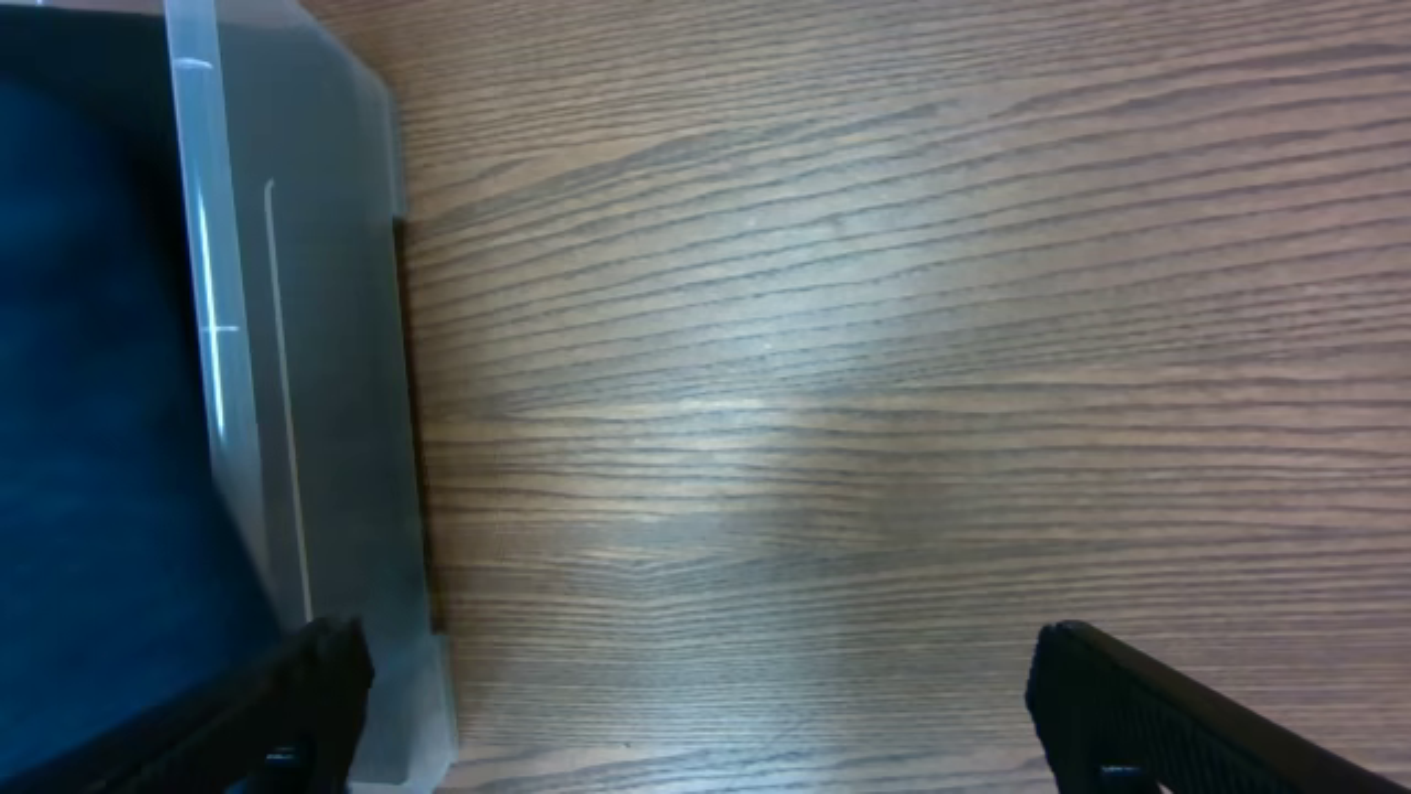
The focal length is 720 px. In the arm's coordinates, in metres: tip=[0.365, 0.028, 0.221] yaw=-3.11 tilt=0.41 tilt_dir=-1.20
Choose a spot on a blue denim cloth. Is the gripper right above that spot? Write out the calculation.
Blue denim cloth: at (135, 607)
Where the gripper would land: (776, 448)
Gap right in the picture ≈ -0.170 m
Gap up in the picture ≈ -0.030 m
Picture right, in the arm's axes = (cos(yaw), sin(yaw)) = (cos(-3.11), sin(-3.11)) = (-1.000, -0.032)
Picture up, in the arm's axes = (-sin(yaw), cos(yaw)) = (0.032, -1.000)
Move = gap right × picture right + gap up × picture up = -0.170 × (-1.000, -0.032) + (-0.030) × (0.032, -1.000) = (0.169, 0.035) m
Target = tip + move = (0.365, 0.028) + (0.169, 0.035) = (0.534, 0.063) m
Length of the move = √(0.169² + 0.035²) = 0.173 m
Lined up (within 0.02 m)? 0.173 ≥ 0.02, so no
